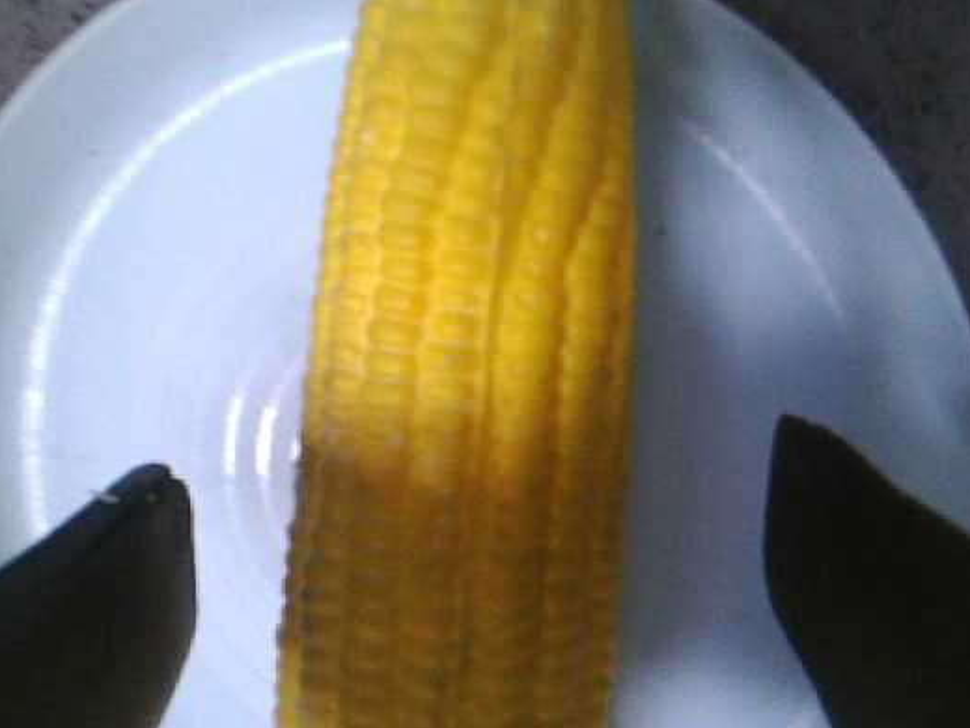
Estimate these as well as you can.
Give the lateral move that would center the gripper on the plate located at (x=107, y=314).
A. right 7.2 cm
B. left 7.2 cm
B.
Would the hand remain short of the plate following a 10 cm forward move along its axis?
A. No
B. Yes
A.
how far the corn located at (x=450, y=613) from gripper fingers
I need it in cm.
1.2 cm
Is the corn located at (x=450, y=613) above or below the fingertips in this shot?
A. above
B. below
B.
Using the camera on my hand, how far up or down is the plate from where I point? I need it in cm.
up 0.2 cm
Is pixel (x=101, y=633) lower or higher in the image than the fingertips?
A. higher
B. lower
B.
